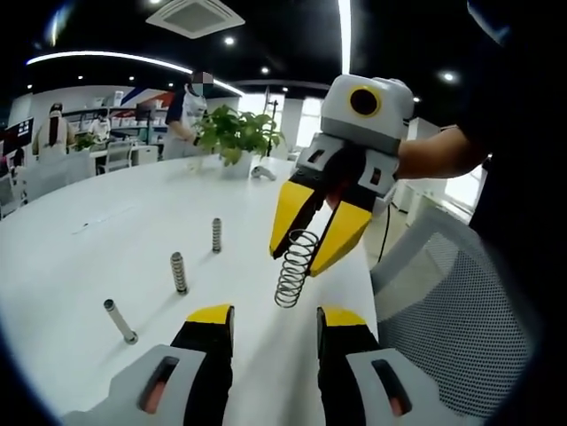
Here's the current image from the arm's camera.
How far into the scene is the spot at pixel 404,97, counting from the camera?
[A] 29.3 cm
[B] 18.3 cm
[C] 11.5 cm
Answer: C
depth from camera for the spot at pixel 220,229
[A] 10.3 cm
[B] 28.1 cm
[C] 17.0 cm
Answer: B
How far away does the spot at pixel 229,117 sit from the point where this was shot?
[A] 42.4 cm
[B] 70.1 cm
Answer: B
